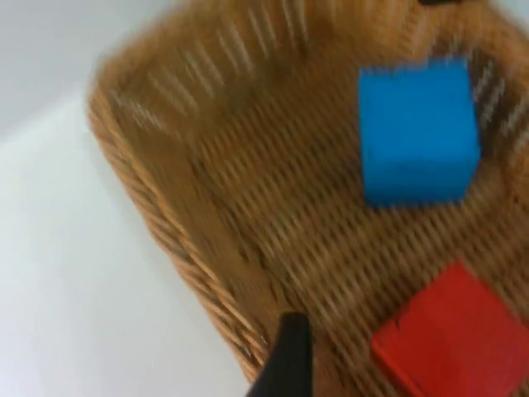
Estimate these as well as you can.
**Please tell me how long the blue cube at [419, 136] is.**
Looks like 7.2cm.

**Which of these is closer to the viewer: the basket at [225, 116] or the red cube at [455, 343]?**
The red cube is in front.

**Could you estimate how far the blue cube at [419, 136] is from the camera?**
Close to 23.3cm.

